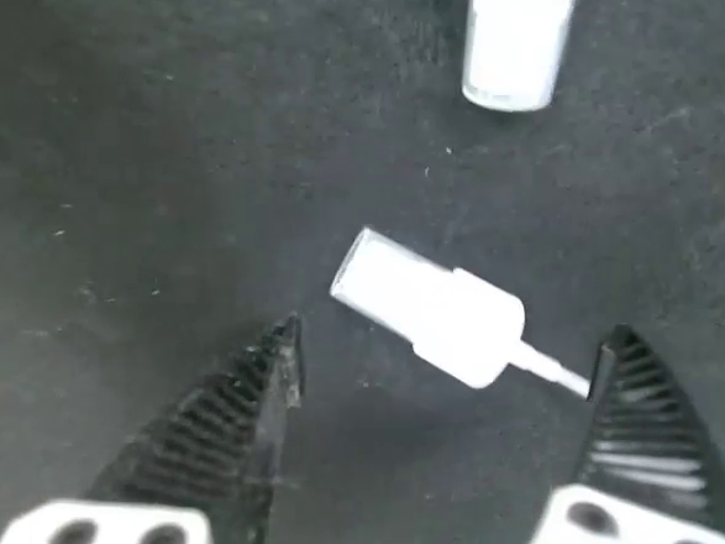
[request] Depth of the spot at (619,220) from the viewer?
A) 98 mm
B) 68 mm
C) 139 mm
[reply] C)
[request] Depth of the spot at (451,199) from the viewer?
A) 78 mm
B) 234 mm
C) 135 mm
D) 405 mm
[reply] C)
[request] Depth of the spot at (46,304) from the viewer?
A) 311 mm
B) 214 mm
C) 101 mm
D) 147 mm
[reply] D)
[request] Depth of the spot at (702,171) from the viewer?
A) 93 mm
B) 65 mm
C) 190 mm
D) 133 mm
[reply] D)
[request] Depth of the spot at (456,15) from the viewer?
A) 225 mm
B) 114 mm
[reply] B)
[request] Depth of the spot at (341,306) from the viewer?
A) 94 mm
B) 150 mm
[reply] B)
